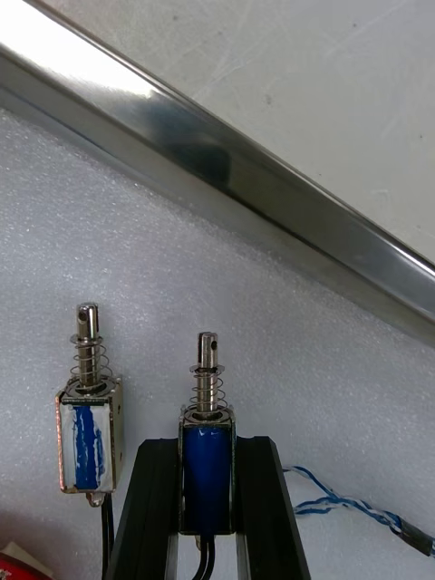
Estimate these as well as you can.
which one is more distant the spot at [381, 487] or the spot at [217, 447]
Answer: My answer is the spot at [381, 487].
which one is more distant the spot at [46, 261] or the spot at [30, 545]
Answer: My answer is the spot at [30, 545].
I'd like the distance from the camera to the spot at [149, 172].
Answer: Around 3.6 inches.
